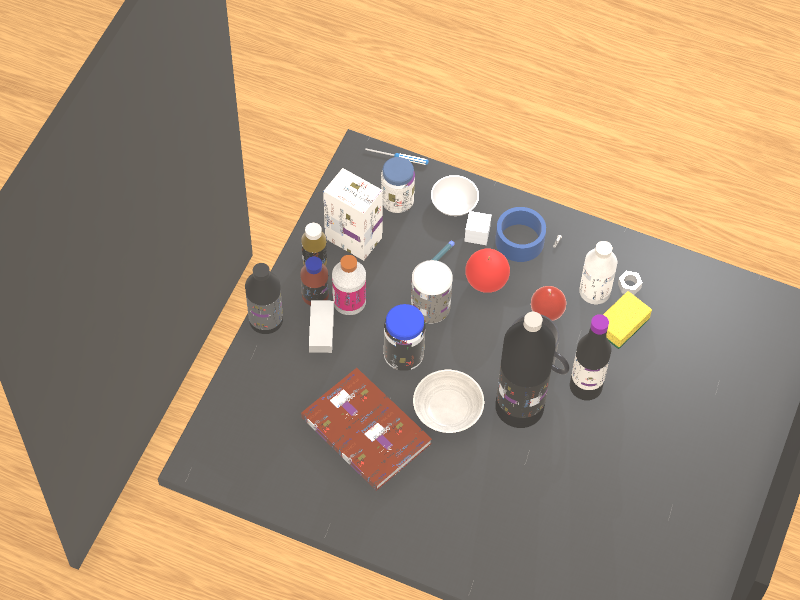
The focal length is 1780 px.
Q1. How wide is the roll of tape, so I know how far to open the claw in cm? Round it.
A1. 9

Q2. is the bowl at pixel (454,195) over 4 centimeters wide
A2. Yes

